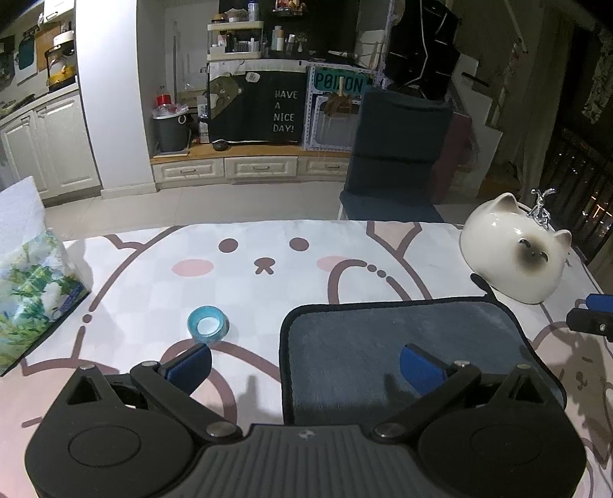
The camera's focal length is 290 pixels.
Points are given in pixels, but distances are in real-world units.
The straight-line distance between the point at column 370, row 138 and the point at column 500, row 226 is 0.709 m.
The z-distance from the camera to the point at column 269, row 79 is 1.407 m.
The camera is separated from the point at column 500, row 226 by 0.310 m.
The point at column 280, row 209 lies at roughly 1.681 m from the camera.
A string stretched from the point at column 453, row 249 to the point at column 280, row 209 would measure 1.399 m.
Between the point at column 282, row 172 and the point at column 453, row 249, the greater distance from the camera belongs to the point at column 282, row 172.
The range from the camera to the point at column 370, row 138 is 0.882 m.
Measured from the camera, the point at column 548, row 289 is 0.301 m away.
